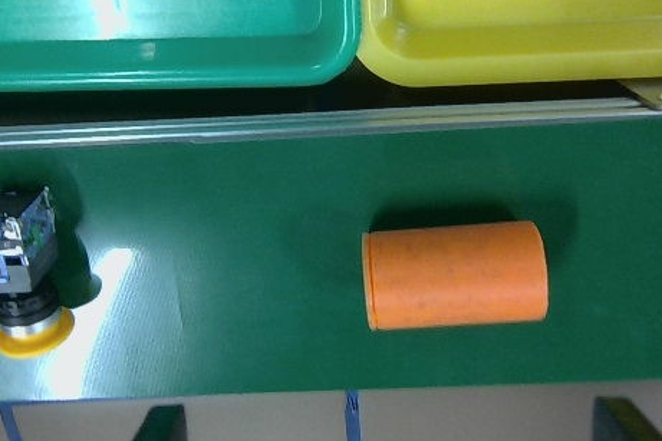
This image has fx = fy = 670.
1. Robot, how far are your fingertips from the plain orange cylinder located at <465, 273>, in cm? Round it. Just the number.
15
